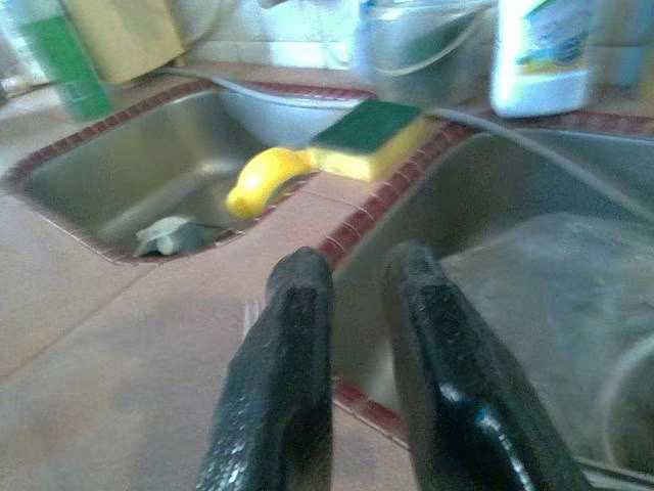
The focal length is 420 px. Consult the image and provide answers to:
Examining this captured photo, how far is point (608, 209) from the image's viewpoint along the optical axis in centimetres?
34.0

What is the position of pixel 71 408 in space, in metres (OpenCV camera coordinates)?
(-0.133, 0.087, 0.213)

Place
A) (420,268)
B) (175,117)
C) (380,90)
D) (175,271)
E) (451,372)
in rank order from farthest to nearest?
1. (175,117)
2. (380,90)
3. (175,271)
4. (420,268)
5. (451,372)

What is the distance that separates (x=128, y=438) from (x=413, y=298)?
0.600 feet

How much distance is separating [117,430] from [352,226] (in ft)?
0.60

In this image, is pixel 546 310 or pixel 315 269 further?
pixel 546 310

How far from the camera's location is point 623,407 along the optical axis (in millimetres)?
281

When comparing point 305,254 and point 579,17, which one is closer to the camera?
point 305,254

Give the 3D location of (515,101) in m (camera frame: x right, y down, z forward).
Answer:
(0.161, -0.118, 0.349)

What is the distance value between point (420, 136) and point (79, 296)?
29.2cm

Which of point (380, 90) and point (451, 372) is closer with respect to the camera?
point (451, 372)

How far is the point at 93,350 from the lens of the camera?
0.24 meters

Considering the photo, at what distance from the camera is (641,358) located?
283 millimetres

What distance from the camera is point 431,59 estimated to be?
1.161 ft

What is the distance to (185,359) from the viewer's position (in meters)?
0.22

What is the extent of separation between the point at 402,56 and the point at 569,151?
168 mm

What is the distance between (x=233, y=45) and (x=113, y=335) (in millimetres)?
567

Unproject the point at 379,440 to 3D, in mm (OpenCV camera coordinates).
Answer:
(22, 83, 170)

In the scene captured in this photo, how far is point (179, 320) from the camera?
248mm

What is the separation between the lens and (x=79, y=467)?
0.613 ft

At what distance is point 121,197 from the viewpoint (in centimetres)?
61.0

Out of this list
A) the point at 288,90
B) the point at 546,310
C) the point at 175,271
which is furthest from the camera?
the point at 288,90

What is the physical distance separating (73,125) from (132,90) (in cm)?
11.6
